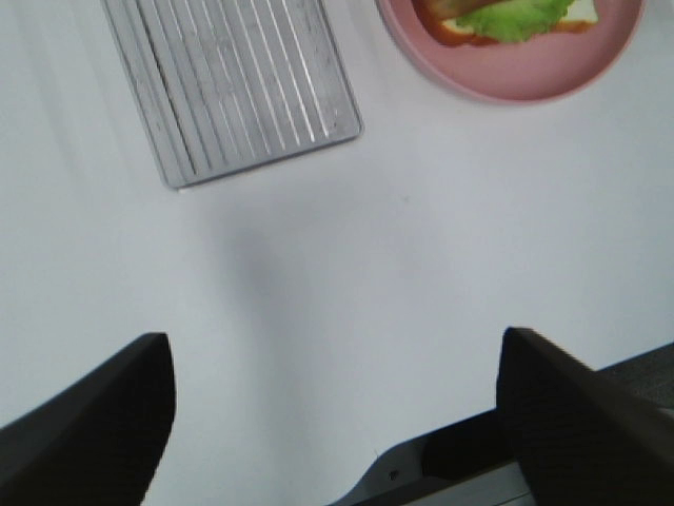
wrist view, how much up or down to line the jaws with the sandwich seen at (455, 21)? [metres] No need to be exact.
0.08 m up in the wrist view.
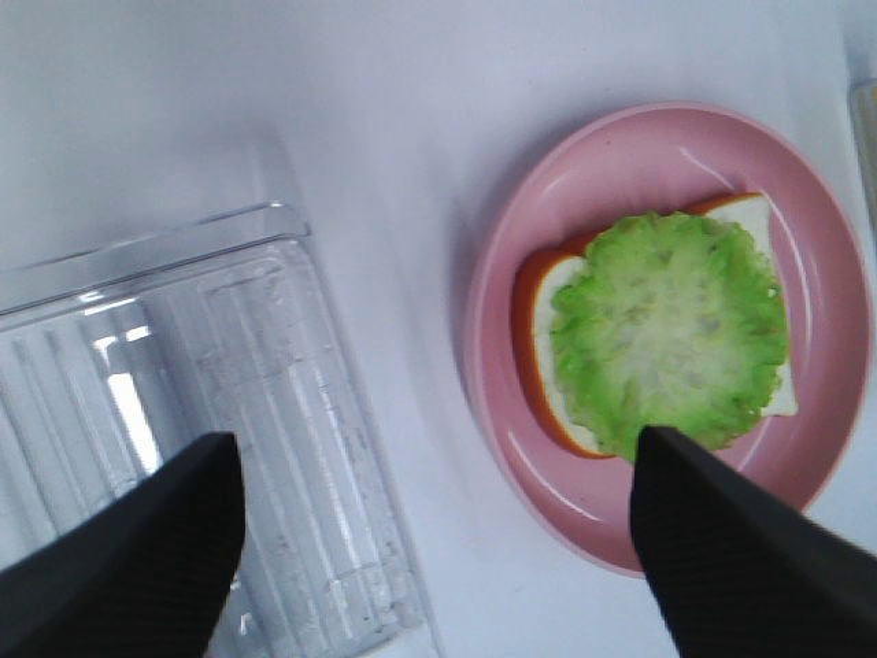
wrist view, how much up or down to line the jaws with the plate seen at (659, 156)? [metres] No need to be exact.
0.02 m up in the wrist view.
